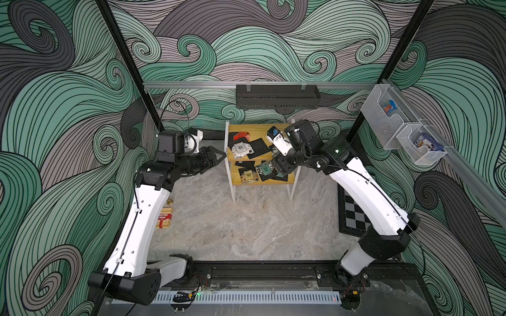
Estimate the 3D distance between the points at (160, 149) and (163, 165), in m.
0.06
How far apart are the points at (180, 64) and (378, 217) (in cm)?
96.8
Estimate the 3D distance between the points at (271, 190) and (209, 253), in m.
0.42
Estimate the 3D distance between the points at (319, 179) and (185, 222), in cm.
72.4
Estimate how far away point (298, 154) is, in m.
0.53
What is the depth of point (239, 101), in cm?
90.4
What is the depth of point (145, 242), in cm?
40.4
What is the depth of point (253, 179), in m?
0.85
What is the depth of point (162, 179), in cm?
43.8
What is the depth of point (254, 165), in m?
0.91
